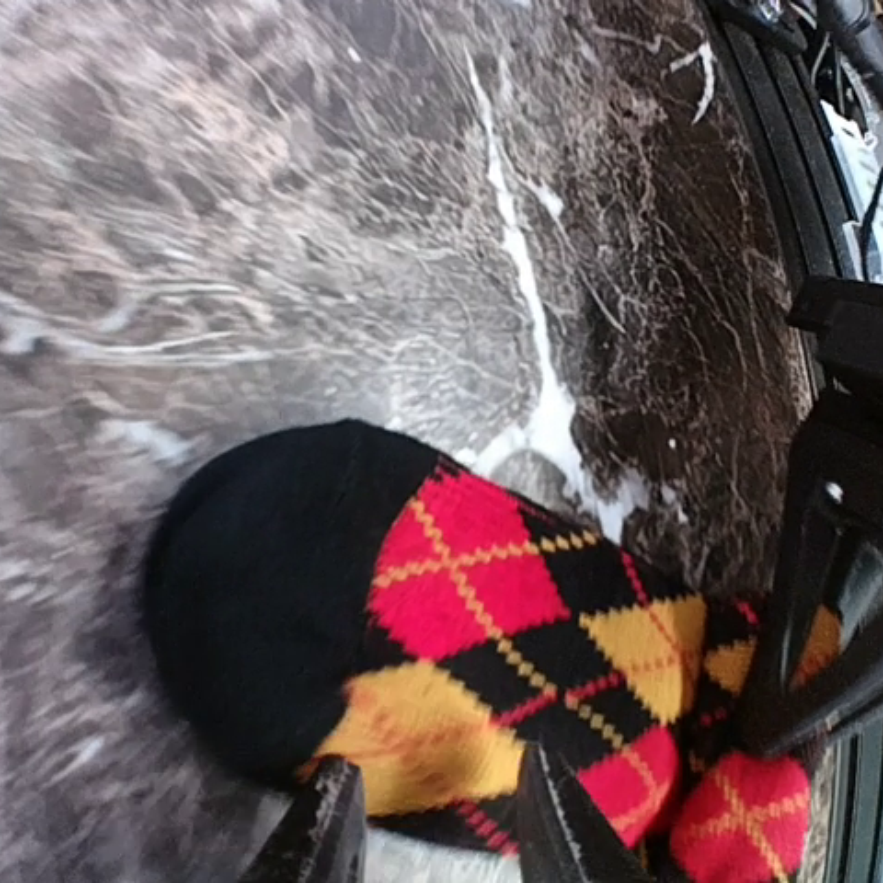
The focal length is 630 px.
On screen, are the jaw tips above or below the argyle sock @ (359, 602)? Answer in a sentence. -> The jaw tips appear below the argyle sock @ (359, 602) in the picture.
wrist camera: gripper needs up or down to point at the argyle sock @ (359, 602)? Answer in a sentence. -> Aiming the end effector at the argyle sock @ (359, 602) requires, in the camera image, a move up.
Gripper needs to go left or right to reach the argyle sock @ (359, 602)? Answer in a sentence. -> With respect to the fingers, the argyle sock @ (359, 602) is located on the left.
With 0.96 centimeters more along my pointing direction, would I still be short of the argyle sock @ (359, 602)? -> Yes
